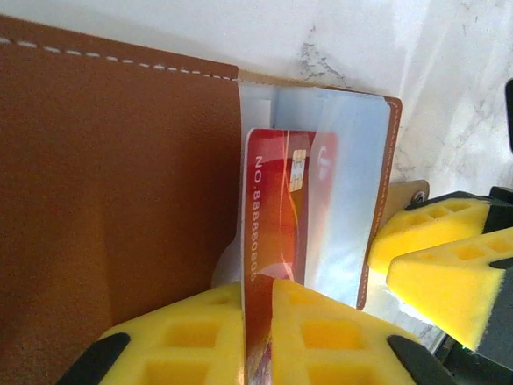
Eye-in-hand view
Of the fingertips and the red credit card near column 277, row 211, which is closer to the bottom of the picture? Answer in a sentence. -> The fingertips are nearer the bottom of the picture than the red credit card near column 277, row 211.
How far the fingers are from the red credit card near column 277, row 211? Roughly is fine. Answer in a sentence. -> Right now, the red credit card near column 277, row 211 is 3 centimetres from the gripper tips.
